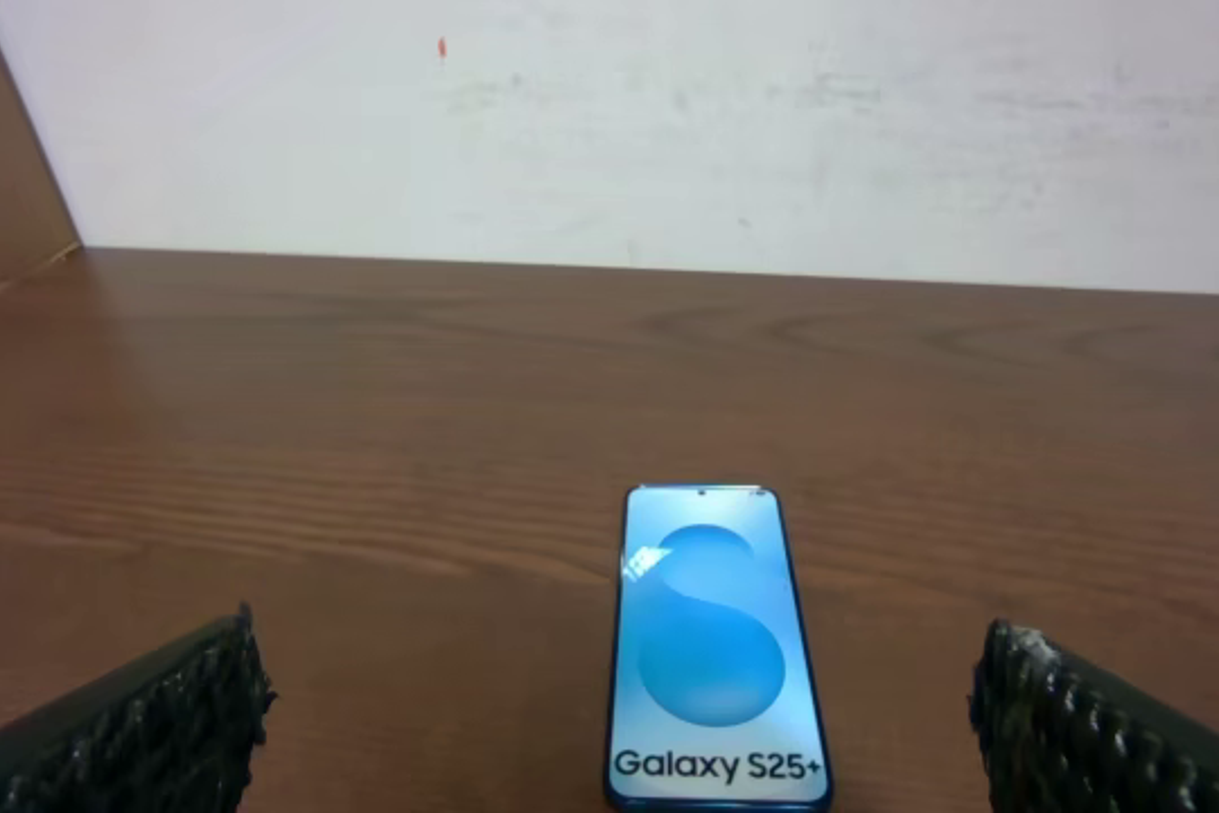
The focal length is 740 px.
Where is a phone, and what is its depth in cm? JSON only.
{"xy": [714, 723], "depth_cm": 25.4}
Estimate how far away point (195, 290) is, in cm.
56.8
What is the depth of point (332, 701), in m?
0.27
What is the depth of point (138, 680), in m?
0.07
